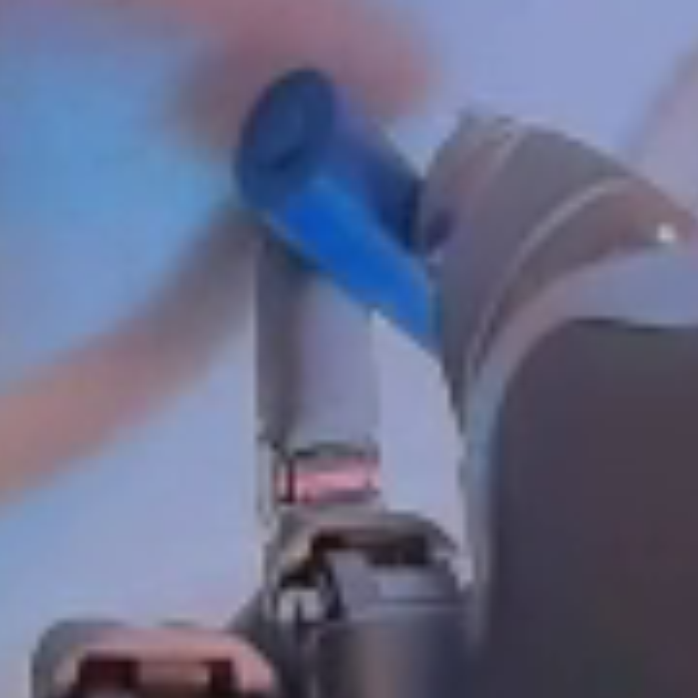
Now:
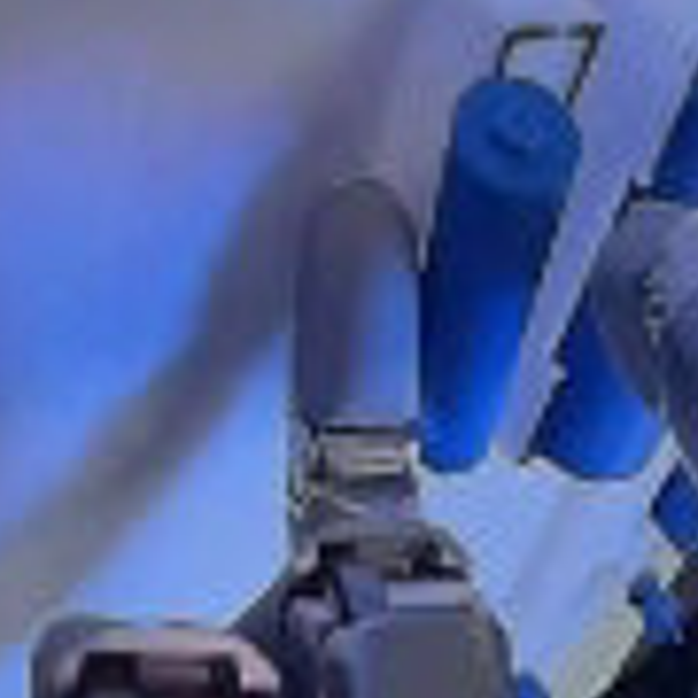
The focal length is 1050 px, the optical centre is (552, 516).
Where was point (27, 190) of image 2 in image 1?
[437, 131]
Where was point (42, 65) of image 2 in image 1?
[479, 51]
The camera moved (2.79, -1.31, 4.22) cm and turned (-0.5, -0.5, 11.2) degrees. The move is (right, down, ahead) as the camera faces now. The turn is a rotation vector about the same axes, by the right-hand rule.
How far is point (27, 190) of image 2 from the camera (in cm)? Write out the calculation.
Match in image 1: (437, 131)
Lens distortion: too large to triangulate
Depth by eye ≈ 8.9 cm
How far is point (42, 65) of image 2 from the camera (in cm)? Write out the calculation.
Match in image 1: (479, 51)
Lens distortion: too large to triangulate
Depth by eye ≈ 8.3 cm
